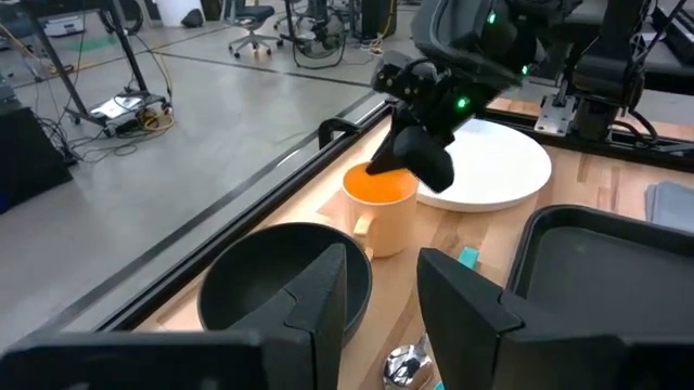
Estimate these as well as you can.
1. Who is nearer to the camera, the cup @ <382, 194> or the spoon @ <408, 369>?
The spoon sits closer.
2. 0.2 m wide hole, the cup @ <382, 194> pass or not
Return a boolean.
True
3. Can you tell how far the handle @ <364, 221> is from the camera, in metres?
Estimated at 0.371 m.
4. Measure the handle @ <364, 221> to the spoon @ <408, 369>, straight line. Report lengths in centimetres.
~14.6 cm
